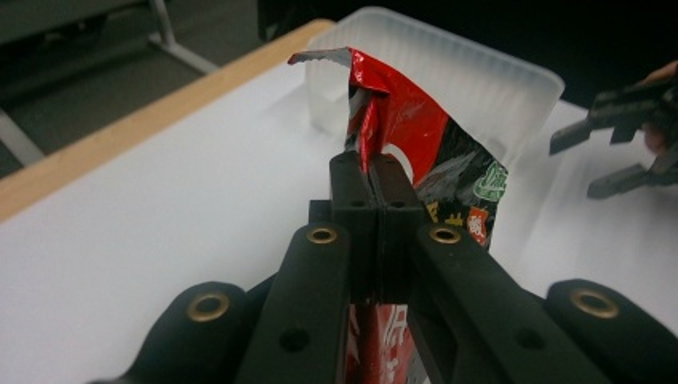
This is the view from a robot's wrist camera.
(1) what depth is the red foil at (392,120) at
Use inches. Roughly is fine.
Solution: 5 in
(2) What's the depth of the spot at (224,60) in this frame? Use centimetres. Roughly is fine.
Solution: 167 cm
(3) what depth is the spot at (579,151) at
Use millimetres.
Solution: 421 mm
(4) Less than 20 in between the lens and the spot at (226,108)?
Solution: Yes
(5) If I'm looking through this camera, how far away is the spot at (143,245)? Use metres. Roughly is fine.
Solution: 0.29 m
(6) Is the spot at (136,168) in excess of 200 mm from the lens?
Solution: Yes
